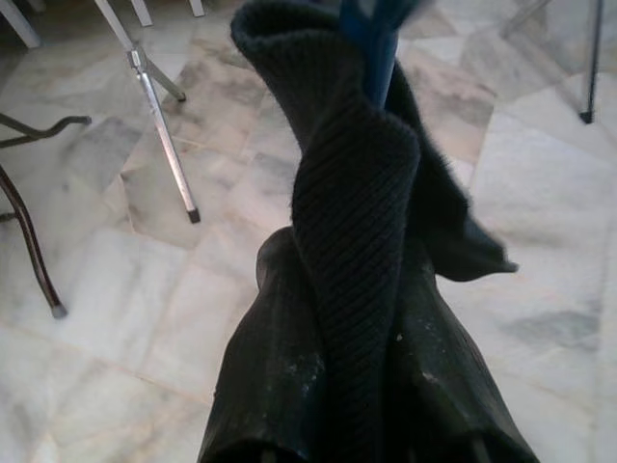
Input: Could you work out the distance between the point at (x=84, y=225) and the black garment located at (x=357, y=290)? I need it in centimetres.
Output: 102.1 cm
Input: Find the depth of the black garment located at (x=357, y=290). I need it in centimetres.
Output: 5.9 cm
Input: How far away from the viewer does the point at (x=208, y=153) sit? I need it in centimetres.
Output: 102.2 cm
Input: Find the depth of the point at (x=540, y=133). I need it in centimetres.
Output: 101.0 cm
